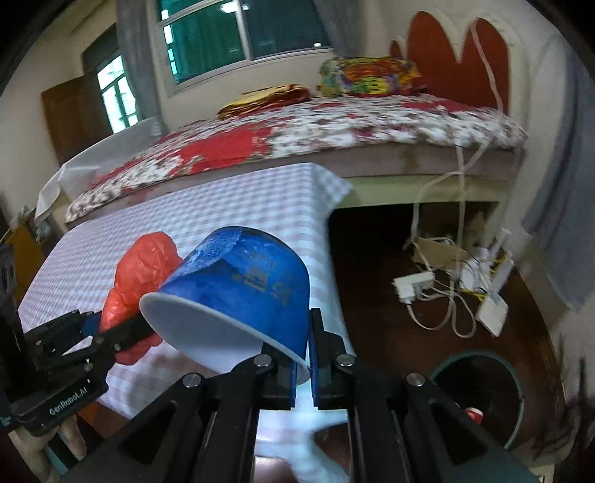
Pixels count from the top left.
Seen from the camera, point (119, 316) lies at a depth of 0.120 m.
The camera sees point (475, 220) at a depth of 0.653 m.
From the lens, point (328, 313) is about 0.236 m away.
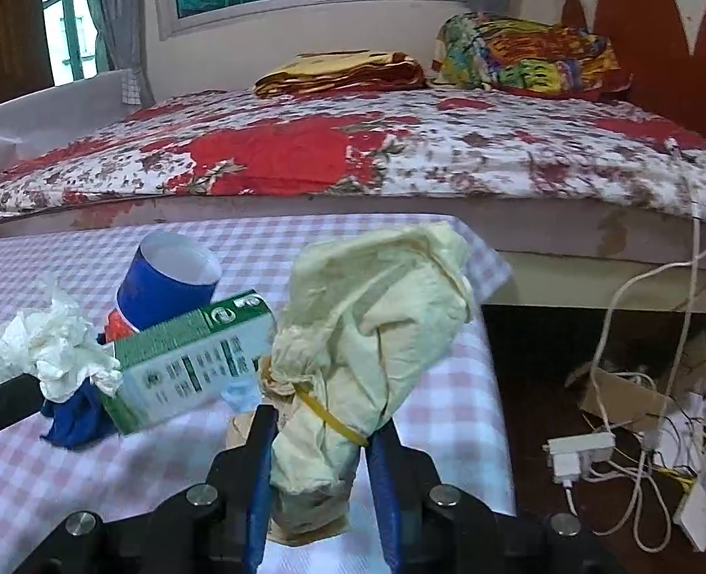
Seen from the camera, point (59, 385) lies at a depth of 0.139 m.
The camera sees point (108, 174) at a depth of 0.584 m.
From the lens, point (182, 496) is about 0.071 m away.
